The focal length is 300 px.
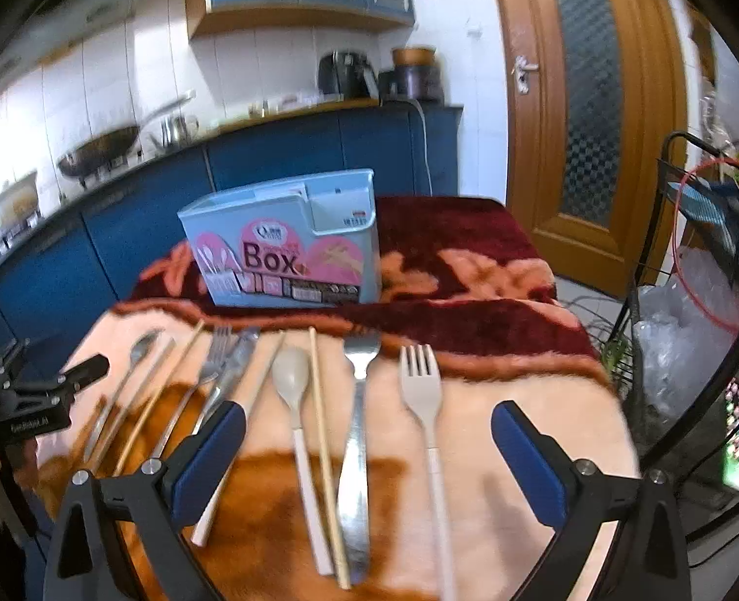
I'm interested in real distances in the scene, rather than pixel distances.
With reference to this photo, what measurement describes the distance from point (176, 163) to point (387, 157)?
31.30 inches

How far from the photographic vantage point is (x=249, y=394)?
0.194 m

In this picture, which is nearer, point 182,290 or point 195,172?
point 182,290

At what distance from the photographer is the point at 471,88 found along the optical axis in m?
1.170

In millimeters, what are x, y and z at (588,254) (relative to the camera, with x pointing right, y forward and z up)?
(1010, 1105, 228)

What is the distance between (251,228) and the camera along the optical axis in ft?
0.776

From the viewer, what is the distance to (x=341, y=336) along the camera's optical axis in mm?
235

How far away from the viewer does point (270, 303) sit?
28.0cm

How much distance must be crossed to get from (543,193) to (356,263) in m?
1.282

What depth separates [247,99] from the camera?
3.434 feet

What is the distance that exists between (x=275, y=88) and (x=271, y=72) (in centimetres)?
8.9

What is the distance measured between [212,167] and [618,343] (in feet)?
3.581

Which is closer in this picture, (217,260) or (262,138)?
(217,260)

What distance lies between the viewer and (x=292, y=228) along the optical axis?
0.763 feet

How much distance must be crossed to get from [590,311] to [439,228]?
1123 mm

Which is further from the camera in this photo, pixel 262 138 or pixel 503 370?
pixel 262 138

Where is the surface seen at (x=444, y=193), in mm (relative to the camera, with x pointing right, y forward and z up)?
(392, 1474, 562)

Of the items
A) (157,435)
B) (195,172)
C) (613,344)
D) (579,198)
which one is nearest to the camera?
(157,435)

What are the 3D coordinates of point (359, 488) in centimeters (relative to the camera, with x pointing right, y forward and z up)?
(-0.5, 13.3, -9.6)

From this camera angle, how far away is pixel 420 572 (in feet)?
0.309

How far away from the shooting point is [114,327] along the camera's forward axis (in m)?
0.287

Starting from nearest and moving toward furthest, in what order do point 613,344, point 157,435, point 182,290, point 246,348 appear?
point 157,435 < point 246,348 < point 182,290 < point 613,344

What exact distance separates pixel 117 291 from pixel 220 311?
61.9 centimetres
